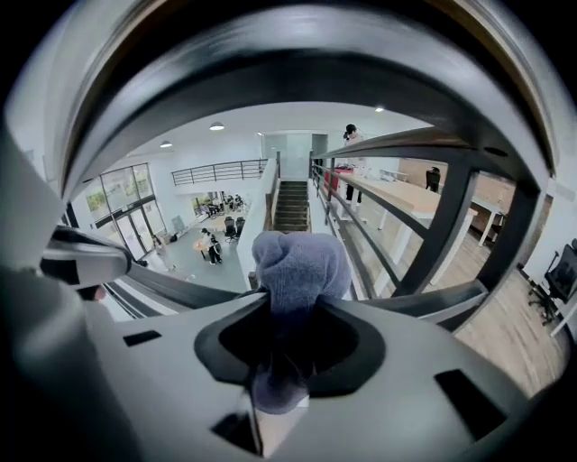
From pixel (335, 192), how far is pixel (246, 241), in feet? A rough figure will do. 7 feet
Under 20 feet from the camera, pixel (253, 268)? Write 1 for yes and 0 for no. 1
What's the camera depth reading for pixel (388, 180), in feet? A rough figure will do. 4 feet
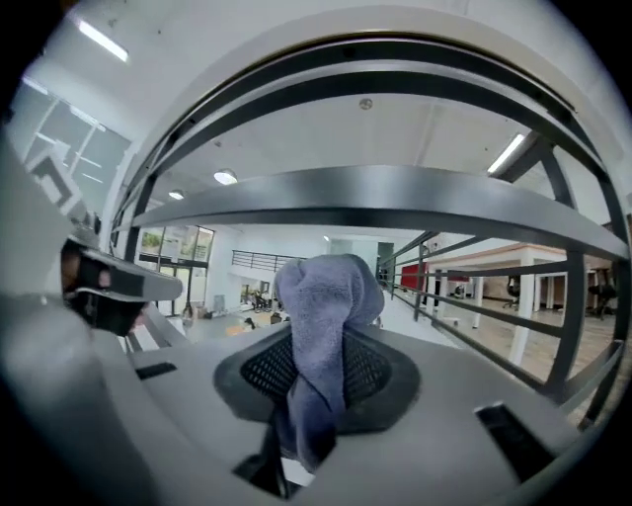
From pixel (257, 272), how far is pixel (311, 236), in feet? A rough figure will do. 11 feet
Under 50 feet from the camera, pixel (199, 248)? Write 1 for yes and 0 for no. 1
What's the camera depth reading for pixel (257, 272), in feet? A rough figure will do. 24 feet
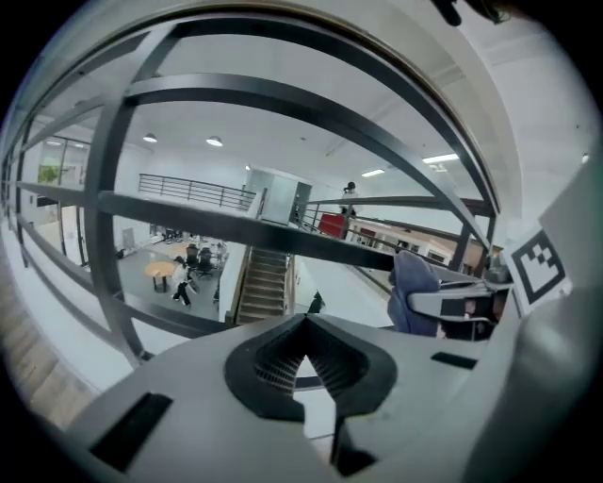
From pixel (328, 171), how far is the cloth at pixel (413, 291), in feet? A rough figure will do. 22 feet
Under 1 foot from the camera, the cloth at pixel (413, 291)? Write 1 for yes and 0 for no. 1
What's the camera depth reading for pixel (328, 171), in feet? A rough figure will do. 20 feet
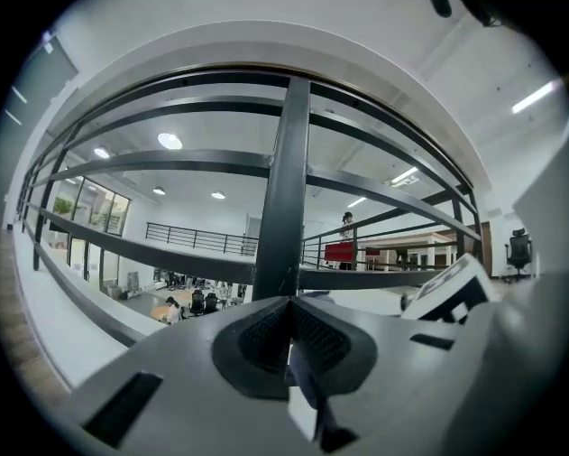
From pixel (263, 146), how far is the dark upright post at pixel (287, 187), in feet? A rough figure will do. 15 feet
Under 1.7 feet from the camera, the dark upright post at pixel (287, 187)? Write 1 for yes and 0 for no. 1
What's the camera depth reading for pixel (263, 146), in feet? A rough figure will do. 13 feet
